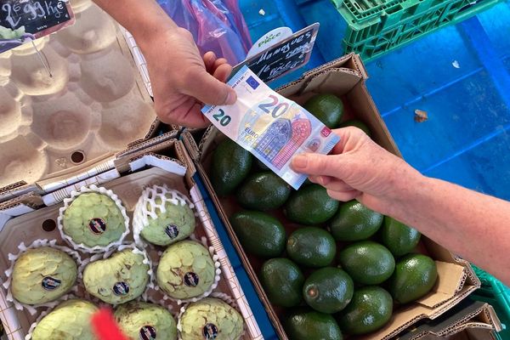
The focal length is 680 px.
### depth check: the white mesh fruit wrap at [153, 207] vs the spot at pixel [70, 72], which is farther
spot at pixel [70, 72]

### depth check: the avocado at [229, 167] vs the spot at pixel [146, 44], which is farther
avocado at [229, 167]

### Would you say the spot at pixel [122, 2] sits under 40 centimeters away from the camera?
no

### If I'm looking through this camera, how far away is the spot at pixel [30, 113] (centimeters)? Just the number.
94.2

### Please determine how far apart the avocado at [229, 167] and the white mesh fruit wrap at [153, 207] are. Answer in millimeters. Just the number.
152

